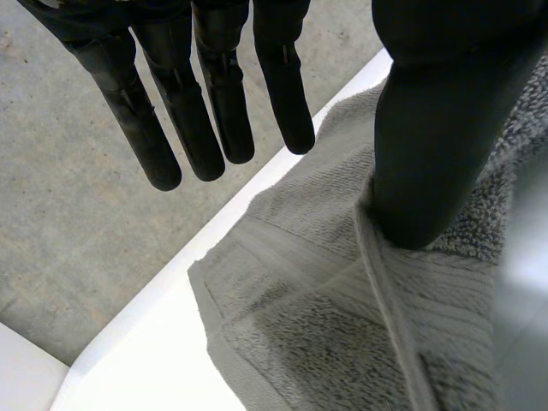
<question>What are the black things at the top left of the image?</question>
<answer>robot hand fingers</answer>
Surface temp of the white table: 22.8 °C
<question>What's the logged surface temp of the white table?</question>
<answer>The white table's surface temp is logged as 22.8 °C.</answer>
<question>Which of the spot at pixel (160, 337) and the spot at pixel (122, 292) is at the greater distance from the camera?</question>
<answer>The spot at pixel (122, 292).</answer>
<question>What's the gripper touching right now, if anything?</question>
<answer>a grey towel</answer>
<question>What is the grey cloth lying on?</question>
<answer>The grey cloth is lying on a white surface, like a tabletop.</answer>
